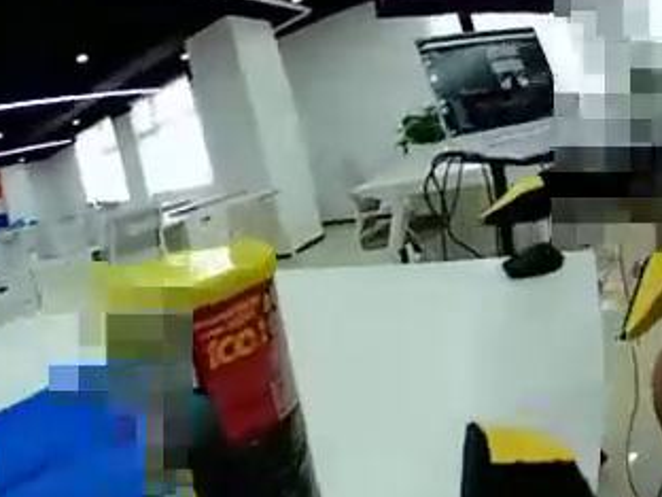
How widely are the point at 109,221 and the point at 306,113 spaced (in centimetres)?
330.2

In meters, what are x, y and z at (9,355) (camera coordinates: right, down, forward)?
(-0.603, 0.224, 0.681)

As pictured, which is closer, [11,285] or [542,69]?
[542,69]

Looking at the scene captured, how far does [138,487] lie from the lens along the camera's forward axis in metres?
0.27

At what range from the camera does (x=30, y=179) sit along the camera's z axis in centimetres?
482.7

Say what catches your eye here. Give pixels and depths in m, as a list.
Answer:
- chip container (242, 444): 0.135 m

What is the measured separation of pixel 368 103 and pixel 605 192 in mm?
4934

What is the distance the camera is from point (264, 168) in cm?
451.0

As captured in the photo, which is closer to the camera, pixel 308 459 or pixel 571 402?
pixel 308 459

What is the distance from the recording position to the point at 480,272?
27.03 inches

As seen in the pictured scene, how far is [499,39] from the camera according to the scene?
2.974 ft

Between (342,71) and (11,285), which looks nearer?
(11,285)

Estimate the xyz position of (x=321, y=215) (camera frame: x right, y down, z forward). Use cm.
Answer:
(-11.6, -40.3, 552.1)

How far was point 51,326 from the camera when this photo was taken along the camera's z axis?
33.83 inches

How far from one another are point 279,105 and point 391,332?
176.85 inches

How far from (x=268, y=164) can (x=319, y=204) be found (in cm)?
117.2

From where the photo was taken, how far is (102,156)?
5.32m

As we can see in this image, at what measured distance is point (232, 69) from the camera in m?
4.36
